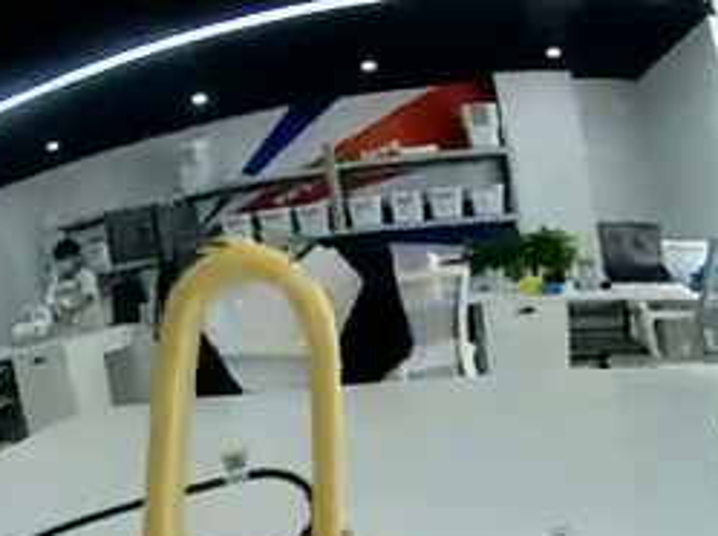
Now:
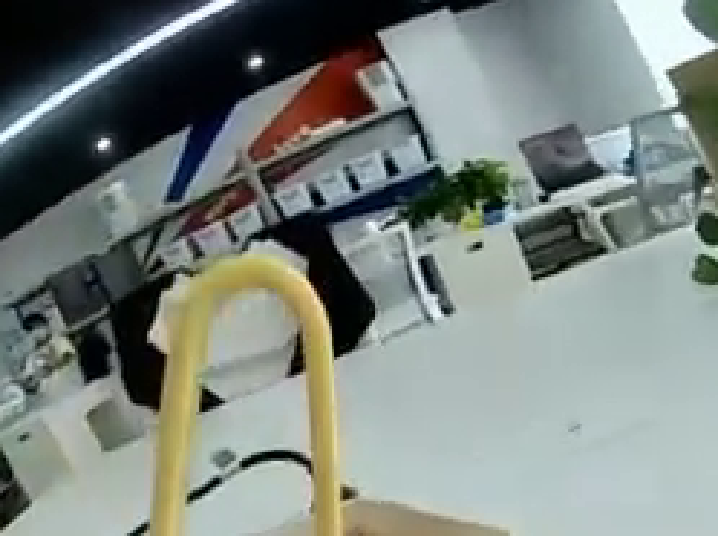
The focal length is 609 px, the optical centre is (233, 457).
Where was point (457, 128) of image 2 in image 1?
[543, 190]
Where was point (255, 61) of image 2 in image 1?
[367, 65]
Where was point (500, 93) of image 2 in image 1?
[595, 170]
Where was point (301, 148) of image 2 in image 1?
[387, 162]
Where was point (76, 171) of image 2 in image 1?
[163, 117]
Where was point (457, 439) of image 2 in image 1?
[451, 508]
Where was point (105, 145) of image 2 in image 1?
[199, 100]
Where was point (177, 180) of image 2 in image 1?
[258, 155]
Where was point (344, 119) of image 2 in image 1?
[437, 147]
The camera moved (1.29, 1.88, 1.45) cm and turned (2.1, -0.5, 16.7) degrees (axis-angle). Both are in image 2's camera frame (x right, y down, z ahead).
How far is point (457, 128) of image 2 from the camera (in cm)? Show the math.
In image 1: (543, 190)
Lens distortion: too large to triangulate
Depth ≈ 390.9 cm
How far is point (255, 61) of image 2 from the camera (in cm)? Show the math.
In image 1: (367, 65)
Lens distortion: too large to triangulate
Depth ≈ 416.6 cm
